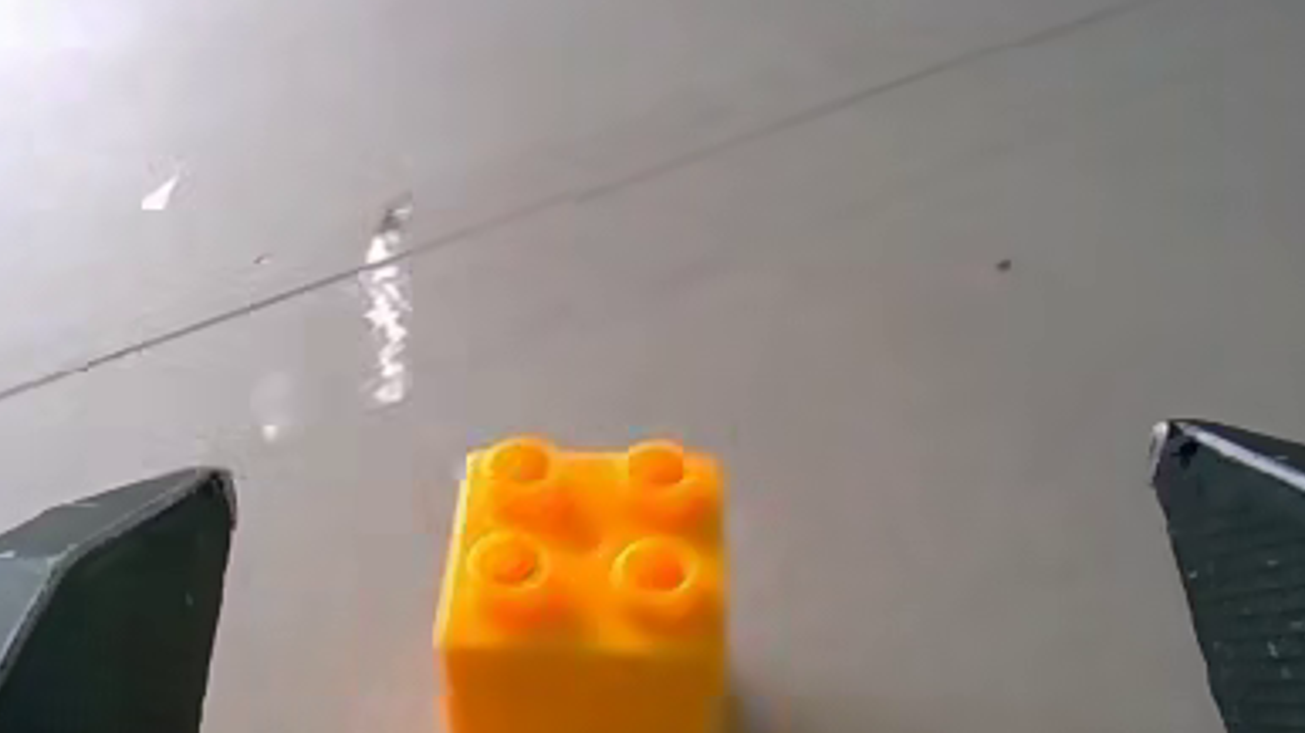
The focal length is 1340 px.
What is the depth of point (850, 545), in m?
0.199
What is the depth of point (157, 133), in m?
0.301
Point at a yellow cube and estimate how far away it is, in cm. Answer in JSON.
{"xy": [579, 636], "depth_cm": 14.1}
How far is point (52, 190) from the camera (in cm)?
28.3
